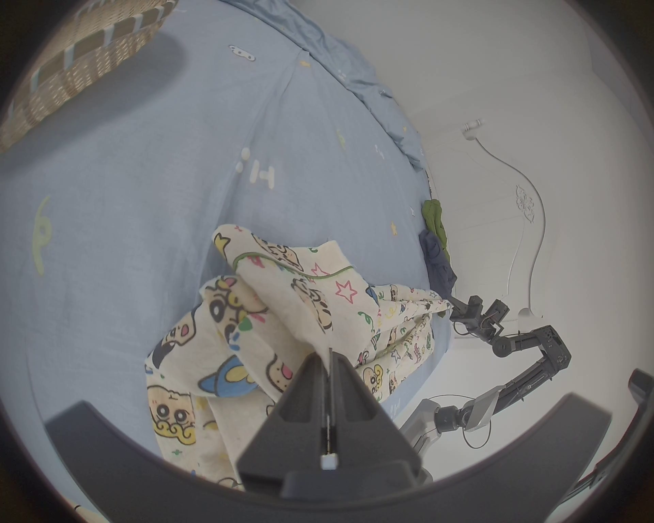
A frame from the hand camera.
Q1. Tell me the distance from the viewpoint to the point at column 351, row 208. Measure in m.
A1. about 0.277 meters

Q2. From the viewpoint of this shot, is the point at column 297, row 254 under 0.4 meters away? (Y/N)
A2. Y

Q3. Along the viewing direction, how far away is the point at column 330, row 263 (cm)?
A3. about 18.6 centimeters

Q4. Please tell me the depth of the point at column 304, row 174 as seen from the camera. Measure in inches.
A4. about 8.3 inches

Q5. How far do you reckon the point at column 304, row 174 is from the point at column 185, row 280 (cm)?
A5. about 18.0 centimeters

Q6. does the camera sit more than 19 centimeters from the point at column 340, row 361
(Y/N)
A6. N

